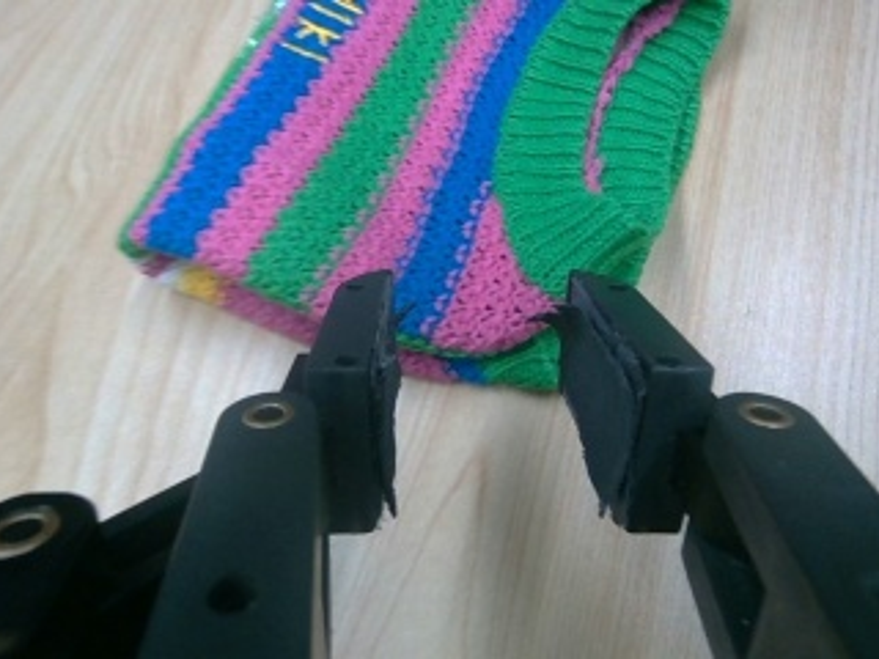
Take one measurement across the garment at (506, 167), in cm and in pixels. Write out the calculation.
Physical size ≈ 12.3 cm
Edge pixels: (224, 80), (662, 216)
Size in pixels = sqrt((662 - 224)^2 + (216 - 80)^2) = 459 px
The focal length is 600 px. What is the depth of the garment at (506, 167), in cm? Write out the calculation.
Depth = focal length * physical size / size in pixels = 600 * 12.3 / 459 = 16.1 cm
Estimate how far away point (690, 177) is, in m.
0.159
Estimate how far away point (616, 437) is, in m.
0.083
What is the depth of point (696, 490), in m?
0.076
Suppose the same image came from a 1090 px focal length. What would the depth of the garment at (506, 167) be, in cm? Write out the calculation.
Depth = focal length * physical size / size in pixels = 1090 * 12.3 / 459 = 29.2 cm
